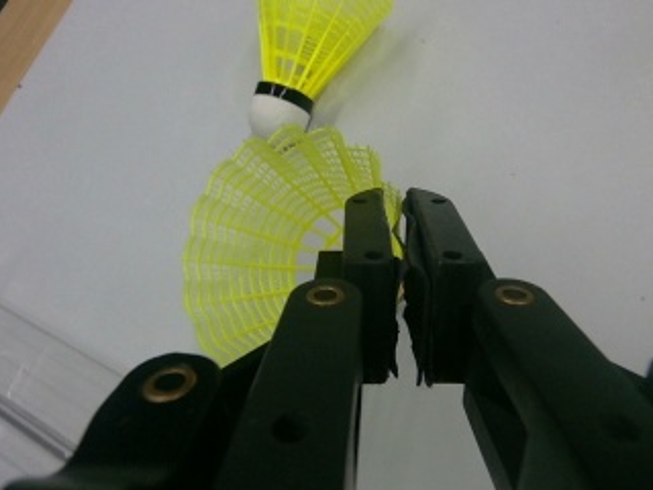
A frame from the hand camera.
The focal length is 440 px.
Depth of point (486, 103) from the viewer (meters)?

Estimated at 0.190 meters.

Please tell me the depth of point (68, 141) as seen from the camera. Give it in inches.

It's about 10.2 inches away.

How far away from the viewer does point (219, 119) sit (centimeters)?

Maybe 23.2 centimeters.

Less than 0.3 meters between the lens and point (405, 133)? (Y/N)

Y

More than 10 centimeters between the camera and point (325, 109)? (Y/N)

Y

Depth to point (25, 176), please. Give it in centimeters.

I'd say 25.9 centimeters.

